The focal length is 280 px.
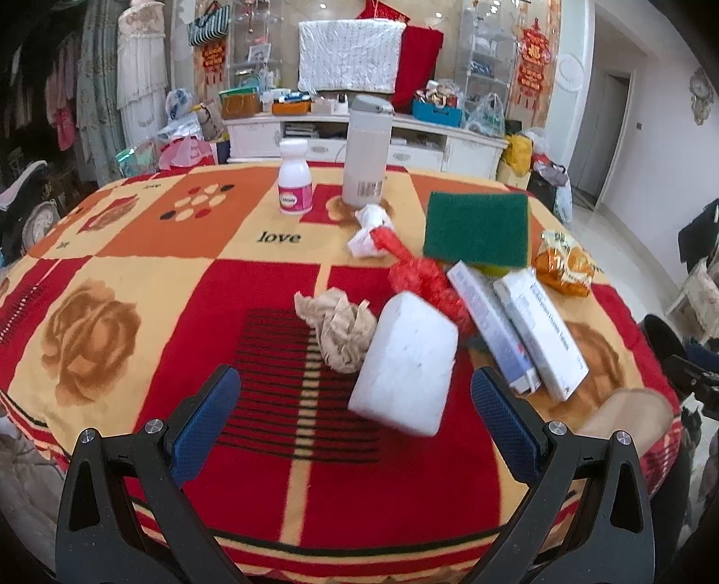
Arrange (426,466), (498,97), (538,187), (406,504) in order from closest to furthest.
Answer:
1. (406,504)
2. (426,466)
3. (498,97)
4. (538,187)

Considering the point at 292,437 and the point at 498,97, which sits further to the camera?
the point at 498,97

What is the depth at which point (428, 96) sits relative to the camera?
55.44 inches

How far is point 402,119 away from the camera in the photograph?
1.498 m

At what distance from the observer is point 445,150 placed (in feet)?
5.210

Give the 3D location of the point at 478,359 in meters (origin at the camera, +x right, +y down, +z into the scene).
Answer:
(0.109, 0.058, 0.224)

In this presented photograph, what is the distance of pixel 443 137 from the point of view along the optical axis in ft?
5.179

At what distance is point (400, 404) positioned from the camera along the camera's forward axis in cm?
15.3

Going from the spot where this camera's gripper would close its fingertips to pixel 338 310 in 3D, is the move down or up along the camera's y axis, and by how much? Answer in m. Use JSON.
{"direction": "up", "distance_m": 0.023}

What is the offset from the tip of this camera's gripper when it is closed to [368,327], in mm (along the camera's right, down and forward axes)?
(9, -11, 64)

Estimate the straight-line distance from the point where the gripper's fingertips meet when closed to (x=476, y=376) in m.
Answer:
0.057

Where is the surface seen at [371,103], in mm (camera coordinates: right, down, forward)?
(22, -258, 310)

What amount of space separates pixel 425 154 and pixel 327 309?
1776 millimetres

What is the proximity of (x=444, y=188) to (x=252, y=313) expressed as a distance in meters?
0.447

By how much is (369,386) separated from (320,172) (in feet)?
1.622

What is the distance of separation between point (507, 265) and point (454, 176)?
1.550ft

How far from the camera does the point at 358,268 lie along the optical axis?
1.005 feet

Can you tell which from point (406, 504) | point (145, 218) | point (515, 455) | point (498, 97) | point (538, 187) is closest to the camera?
point (515, 455)

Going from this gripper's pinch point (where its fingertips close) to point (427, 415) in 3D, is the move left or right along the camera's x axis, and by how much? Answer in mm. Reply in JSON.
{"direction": "right", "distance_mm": 45}

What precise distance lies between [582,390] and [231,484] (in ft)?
1.025

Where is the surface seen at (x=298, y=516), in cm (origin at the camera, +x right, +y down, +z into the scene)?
(-3.6, 13.8, 12.8)

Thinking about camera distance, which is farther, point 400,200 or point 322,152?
point 322,152

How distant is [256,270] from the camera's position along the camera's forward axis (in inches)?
11.51

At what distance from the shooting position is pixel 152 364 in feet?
0.631

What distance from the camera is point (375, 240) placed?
26.9cm

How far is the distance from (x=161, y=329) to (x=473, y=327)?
11.22 inches

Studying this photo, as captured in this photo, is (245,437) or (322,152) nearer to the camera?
(245,437)
